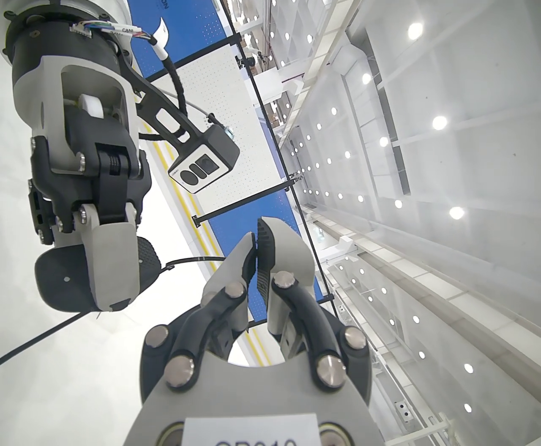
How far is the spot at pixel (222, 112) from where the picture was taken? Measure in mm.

About 1441 mm.

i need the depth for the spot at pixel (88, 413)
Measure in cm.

It's 21.2 cm away.

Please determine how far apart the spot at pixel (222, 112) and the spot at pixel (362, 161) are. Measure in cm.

About 469.5 cm.

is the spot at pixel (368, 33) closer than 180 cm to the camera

no

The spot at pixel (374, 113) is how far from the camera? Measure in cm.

Maybe 419.5 cm.

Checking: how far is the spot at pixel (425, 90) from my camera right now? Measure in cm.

It's about 310.7 cm away.

